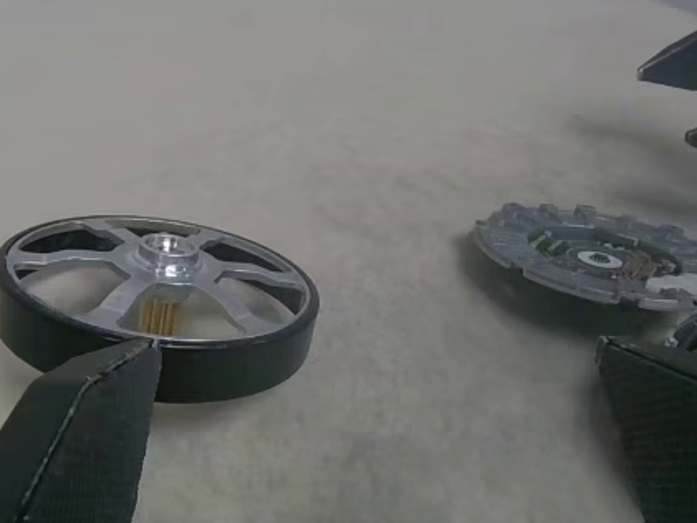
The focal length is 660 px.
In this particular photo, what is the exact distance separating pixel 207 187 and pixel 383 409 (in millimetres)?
119

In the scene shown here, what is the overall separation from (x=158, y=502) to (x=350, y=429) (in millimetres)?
52

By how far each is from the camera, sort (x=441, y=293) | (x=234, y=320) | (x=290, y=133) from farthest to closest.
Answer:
(x=290, y=133)
(x=441, y=293)
(x=234, y=320)

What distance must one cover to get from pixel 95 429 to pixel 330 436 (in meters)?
0.097

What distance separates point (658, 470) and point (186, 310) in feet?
0.358

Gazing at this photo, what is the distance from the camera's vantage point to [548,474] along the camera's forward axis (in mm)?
165

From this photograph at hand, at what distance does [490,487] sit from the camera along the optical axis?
0.520ft

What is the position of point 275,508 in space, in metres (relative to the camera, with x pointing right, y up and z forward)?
(-0.016, -0.055, 0.140)

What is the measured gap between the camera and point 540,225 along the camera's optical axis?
0.750 ft

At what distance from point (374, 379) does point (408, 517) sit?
0.142 feet

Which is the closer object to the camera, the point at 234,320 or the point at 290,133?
the point at 234,320

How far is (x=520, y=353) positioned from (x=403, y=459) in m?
0.061

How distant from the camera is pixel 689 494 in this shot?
77mm

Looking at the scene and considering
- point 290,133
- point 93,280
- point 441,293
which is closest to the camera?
point 93,280

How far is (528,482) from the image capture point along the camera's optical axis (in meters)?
0.162

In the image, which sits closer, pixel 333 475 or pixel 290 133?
pixel 333 475

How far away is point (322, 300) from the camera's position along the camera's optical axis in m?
0.206

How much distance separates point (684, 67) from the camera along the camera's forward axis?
310mm

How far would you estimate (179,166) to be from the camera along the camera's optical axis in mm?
257

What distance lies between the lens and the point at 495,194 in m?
0.283

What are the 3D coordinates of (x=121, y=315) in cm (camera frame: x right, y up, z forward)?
(-4.7, -1.1, 13.3)

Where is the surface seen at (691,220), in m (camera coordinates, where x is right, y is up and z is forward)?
(0.151, 0.018, 0.297)
